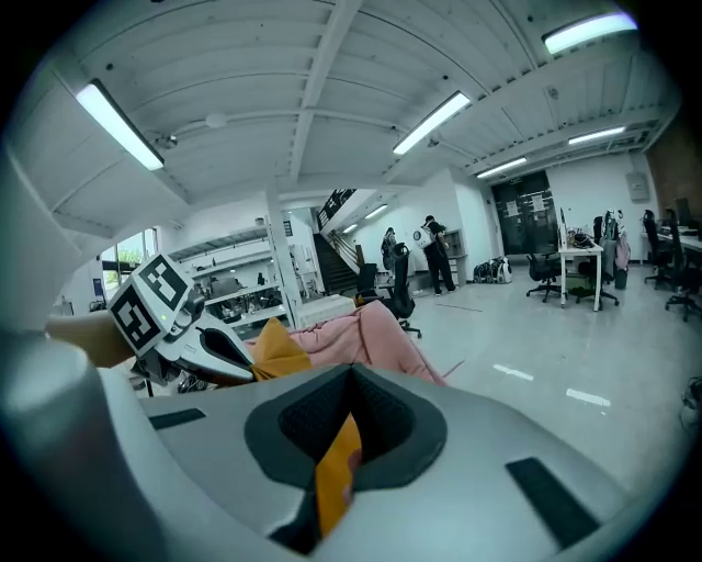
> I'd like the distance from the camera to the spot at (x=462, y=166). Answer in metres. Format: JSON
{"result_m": 3.097}
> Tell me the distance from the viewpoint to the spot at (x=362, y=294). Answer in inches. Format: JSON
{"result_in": 92.1}
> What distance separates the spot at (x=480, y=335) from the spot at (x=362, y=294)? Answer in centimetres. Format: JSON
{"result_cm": 157.4}
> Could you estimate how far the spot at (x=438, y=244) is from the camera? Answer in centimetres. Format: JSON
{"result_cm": 304.0}
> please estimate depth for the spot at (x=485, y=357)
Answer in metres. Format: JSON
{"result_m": 1.215}
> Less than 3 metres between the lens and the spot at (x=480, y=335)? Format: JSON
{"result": true}
